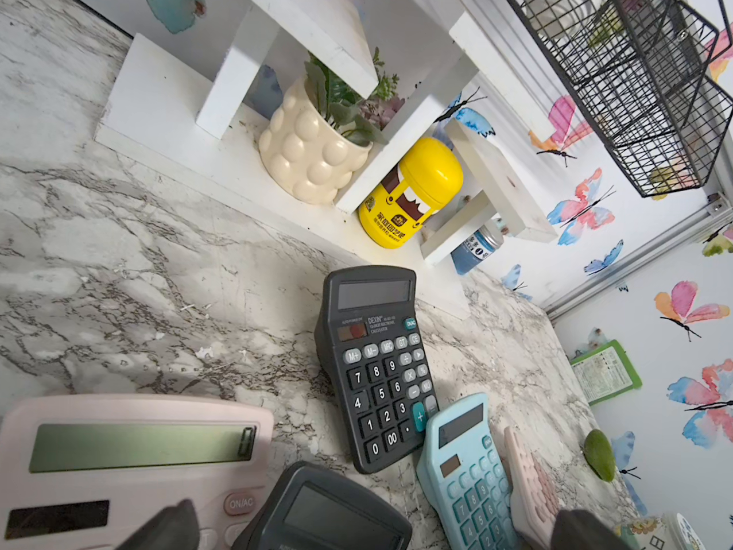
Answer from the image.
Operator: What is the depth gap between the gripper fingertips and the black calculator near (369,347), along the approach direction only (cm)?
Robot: approximately 20.2 cm
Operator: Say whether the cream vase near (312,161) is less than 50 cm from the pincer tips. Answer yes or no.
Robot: yes
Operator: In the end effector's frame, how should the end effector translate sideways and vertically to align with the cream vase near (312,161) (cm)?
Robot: left by 5.8 cm, then up by 3.8 cm
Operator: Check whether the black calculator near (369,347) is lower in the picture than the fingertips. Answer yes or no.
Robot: no
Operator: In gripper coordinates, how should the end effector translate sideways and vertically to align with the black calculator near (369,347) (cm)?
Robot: left by 0.2 cm, then down by 8.0 cm
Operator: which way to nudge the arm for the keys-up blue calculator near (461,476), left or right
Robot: right
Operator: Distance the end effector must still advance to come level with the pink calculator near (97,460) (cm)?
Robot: approximately 6.3 cm
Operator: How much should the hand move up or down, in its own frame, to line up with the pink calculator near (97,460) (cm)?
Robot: down by 4.7 cm
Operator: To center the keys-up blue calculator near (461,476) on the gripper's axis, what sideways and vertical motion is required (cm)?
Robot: right by 8.0 cm, then down by 19.7 cm
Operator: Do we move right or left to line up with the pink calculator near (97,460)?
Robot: left
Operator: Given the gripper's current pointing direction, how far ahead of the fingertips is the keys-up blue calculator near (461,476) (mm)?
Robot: approximately 185 mm
